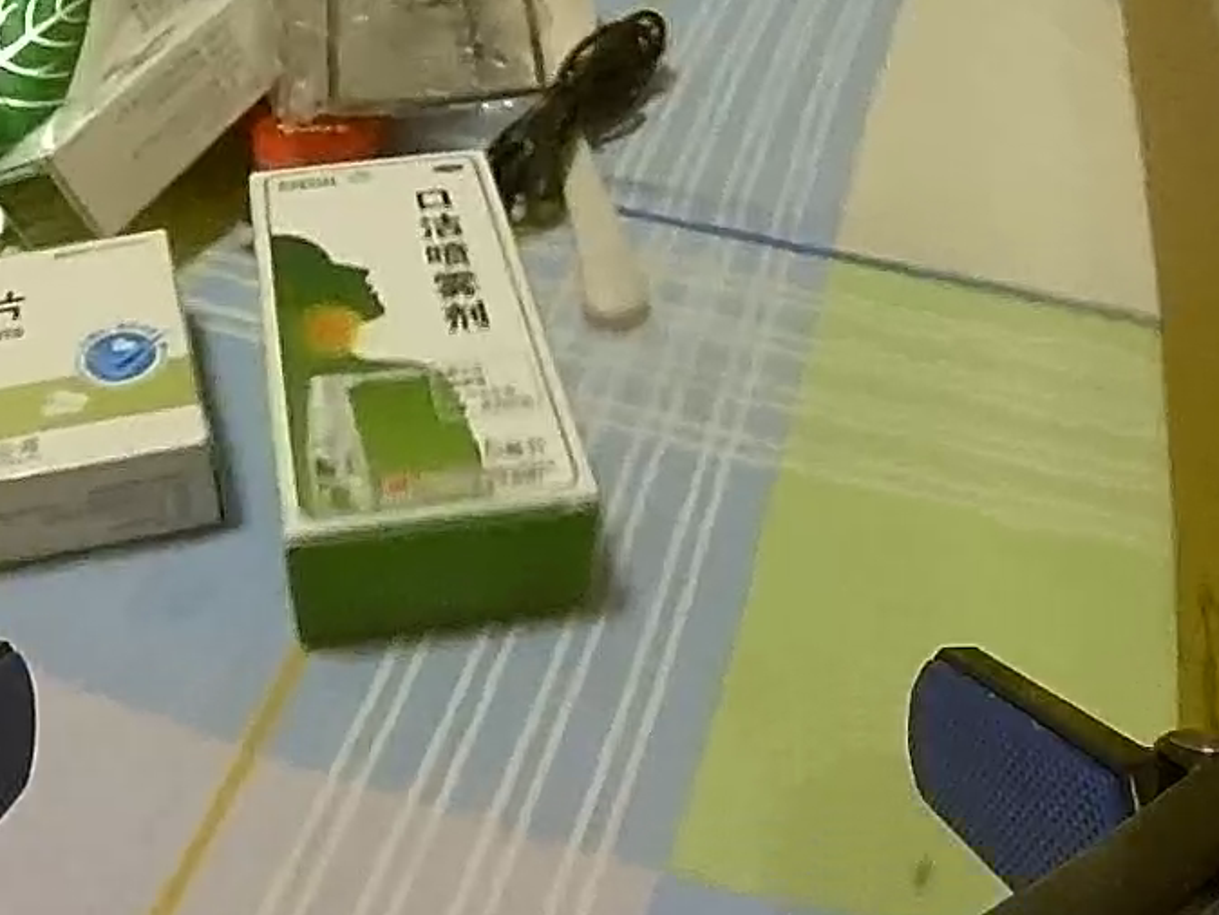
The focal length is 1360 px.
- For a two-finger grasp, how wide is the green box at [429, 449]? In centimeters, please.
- 5.4 cm.
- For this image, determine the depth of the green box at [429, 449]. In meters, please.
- 0.245 m.
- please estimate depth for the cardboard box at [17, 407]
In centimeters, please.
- 26.0 cm.
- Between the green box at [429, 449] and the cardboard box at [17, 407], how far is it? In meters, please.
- 0.084 m.
